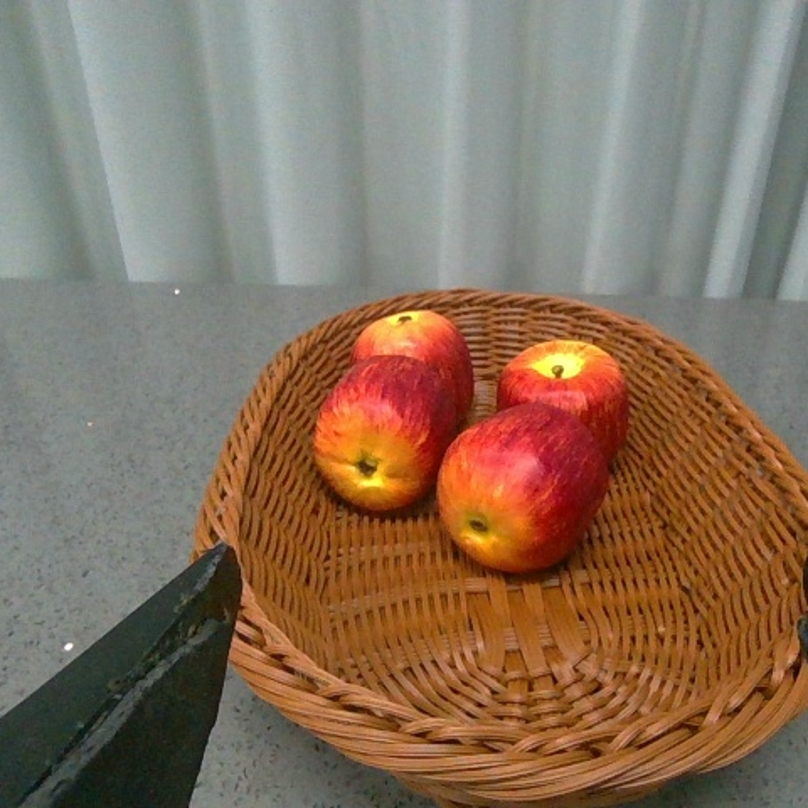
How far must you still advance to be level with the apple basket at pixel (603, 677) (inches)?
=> 3.5
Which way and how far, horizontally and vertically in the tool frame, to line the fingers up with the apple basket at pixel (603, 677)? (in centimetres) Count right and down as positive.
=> [4.8, 14.0]
